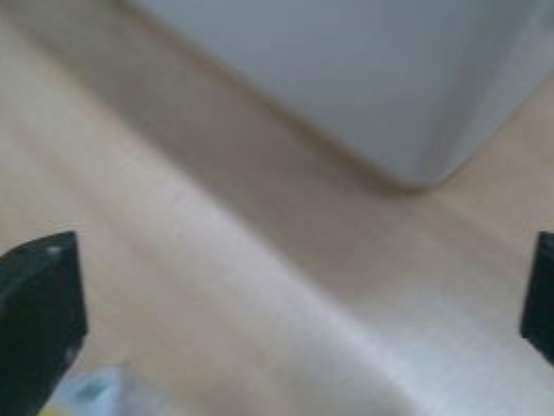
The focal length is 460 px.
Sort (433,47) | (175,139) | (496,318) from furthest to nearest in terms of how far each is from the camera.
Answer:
(175,139) → (496,318) → (433,47)

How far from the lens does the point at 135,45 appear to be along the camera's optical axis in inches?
9.30

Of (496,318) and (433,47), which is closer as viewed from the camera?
(433,47)

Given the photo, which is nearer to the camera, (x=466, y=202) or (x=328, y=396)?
(x=328, y=396)

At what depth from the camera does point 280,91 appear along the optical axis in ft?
0.663

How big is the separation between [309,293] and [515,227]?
0.083 metres

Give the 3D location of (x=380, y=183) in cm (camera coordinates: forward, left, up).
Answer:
(18.7, -4.2, 1.0)

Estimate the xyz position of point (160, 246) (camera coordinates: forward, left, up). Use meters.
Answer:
(0.176, 0.045, -0.015)

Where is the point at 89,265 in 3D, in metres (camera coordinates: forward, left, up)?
(0.173, 0.073, -0.022)

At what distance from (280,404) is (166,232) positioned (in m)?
0.078

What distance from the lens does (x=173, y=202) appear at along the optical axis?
18.6 cm

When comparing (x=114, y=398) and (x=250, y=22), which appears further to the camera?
(x=250, y=22)

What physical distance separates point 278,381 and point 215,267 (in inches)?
1.86

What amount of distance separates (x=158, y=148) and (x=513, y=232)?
14.8 cm

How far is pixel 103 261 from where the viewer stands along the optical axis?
0.570 feet

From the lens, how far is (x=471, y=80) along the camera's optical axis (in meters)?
0.136

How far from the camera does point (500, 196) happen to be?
182 mm

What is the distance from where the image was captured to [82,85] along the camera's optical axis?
223mm

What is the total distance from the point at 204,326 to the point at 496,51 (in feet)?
0.408

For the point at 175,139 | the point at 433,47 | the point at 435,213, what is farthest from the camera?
the point at 175,139

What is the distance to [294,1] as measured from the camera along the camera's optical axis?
161 mm

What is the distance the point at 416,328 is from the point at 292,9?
0.120 m

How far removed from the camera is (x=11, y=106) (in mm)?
218
